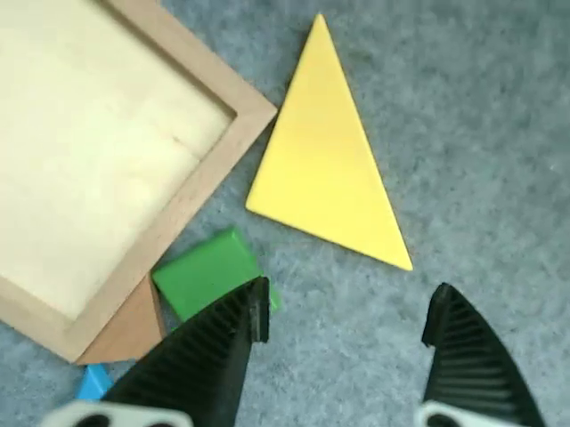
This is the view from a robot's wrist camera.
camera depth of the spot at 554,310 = 17.6 cm.
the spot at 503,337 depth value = 17.7 cm.
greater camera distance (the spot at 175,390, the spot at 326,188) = The spot at 326,188.
